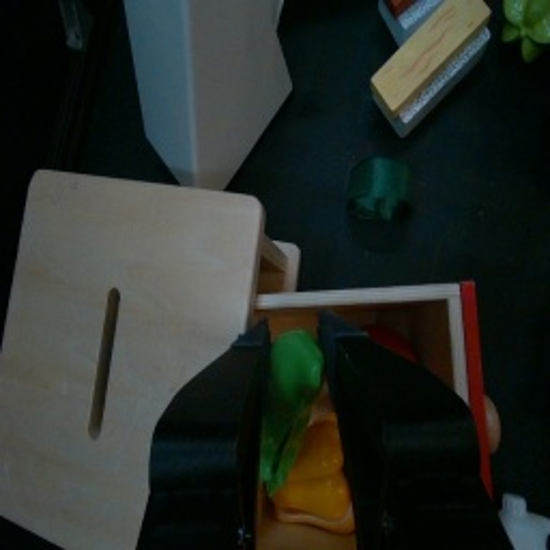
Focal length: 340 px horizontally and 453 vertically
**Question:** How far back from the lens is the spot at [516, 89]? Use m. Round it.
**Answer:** Around 0.20 m.

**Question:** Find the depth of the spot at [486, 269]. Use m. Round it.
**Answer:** Around 0.19 m.

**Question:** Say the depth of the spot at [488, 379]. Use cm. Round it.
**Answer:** Around 19 cm.

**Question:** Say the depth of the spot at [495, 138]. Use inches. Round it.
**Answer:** Around 8 in.

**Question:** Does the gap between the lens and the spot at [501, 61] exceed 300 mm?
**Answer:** No.

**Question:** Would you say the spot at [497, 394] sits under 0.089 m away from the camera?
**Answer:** No.

